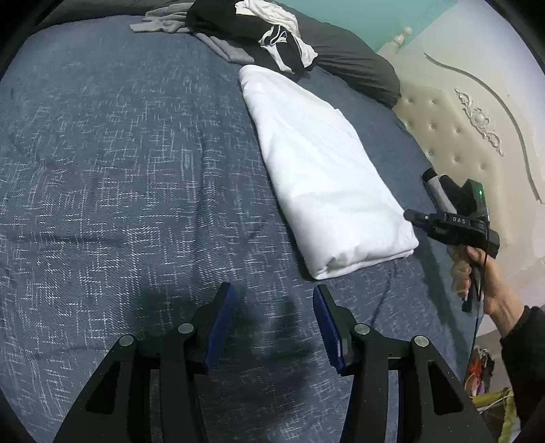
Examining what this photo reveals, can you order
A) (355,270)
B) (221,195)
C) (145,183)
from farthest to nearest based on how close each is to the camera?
1. (355,270)
2. (221,195)
3. (145,183)

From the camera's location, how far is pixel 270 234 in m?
0.180

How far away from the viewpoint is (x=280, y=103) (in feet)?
0.811

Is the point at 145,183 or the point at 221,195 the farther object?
the point at 221,195

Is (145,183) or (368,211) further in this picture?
(368,211)

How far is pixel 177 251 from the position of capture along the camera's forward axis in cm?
13.2

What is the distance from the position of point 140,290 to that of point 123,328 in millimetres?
27

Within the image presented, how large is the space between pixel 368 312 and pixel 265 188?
17.3cm

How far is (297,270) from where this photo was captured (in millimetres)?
180

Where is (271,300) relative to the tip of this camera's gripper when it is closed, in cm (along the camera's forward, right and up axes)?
(2.4, -0.1, -1.7)

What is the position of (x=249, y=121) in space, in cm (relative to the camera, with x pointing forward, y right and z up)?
(23.0, -2.9, 13.5)

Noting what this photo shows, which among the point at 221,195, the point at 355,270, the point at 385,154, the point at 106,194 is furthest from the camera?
the point at 385,154

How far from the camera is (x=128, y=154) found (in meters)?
0.131

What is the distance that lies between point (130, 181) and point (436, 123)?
1121 mm

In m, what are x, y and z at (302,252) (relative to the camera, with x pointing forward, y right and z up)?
(0.175, 0.024, -0.017)

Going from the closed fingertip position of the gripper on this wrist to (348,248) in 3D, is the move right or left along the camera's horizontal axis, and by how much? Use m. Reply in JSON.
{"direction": "right", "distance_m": 0.066}

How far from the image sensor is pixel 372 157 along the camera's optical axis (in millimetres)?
395

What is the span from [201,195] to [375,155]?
41.8 centimetres

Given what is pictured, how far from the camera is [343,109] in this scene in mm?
477

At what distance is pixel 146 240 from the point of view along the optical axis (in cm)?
12.2

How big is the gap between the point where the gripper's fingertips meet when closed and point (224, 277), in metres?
0.036

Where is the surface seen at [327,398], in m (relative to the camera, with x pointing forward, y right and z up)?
(0.135, 0.047, -0.144)

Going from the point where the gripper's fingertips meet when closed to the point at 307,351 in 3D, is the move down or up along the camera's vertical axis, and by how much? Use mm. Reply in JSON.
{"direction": "down", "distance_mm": 62}

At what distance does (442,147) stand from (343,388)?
1.018m

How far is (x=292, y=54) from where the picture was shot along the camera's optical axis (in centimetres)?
38.0

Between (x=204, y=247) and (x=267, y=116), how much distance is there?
0.173 metres
